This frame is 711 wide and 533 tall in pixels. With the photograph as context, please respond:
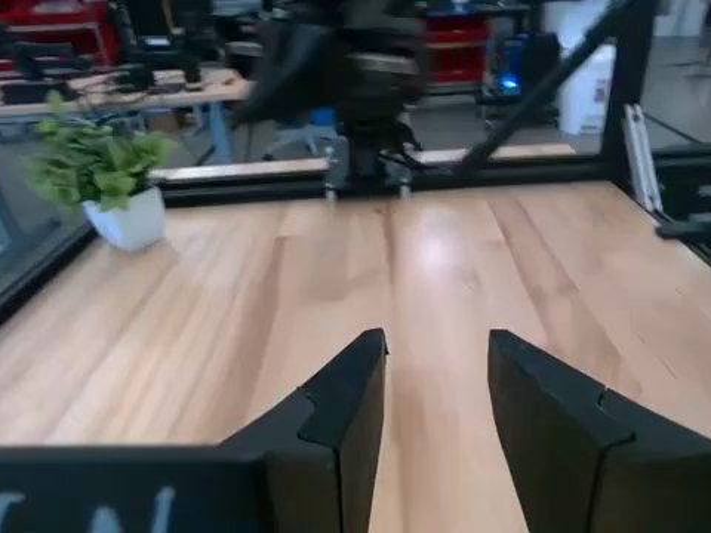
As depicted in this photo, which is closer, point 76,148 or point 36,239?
point 76,148

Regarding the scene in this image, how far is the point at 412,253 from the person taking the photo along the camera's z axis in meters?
0.55

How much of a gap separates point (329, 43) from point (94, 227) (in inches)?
18.99

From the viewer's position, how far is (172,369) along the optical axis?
1.378 ft

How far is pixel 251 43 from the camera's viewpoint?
379 millimetres

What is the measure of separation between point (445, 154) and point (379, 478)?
0.64 meters

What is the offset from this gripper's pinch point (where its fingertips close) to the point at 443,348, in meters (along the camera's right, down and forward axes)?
(0.056, 0.050, 0.296)

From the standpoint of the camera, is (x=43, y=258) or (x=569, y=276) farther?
(x=43, y=258)

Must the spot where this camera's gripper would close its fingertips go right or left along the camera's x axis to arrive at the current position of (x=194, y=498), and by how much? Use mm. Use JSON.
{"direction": "left", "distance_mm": 31}

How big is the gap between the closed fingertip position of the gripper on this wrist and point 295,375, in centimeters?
30.5

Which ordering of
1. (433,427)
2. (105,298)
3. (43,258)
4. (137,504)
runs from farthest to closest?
(43,258)
(105,298)
(433,427)
(137,504)

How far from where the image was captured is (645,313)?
41.7 cm

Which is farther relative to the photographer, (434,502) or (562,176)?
(562,176)

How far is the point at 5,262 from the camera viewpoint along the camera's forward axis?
2544 mm

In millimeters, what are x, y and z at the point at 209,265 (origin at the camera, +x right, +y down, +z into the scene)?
(-168, -1, 571)

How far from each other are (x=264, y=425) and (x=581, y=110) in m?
3.56

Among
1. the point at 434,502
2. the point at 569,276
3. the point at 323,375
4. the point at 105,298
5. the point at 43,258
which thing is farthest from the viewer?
the point at 43,258

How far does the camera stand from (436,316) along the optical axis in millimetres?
445

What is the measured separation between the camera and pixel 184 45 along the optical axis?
2041mm

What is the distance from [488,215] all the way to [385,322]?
0.26m

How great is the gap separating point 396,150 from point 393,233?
6.86 inches

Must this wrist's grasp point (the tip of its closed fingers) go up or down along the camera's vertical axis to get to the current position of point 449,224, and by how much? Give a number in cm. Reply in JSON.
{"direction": "up", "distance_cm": 7.4}

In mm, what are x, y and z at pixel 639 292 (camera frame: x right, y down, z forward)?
(277, 25, 444)

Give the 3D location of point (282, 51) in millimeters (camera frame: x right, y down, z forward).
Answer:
(-51, -151, 341)

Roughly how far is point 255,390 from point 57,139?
0.40m

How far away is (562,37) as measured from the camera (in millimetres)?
3315

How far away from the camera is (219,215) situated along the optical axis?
69.8 centimetres
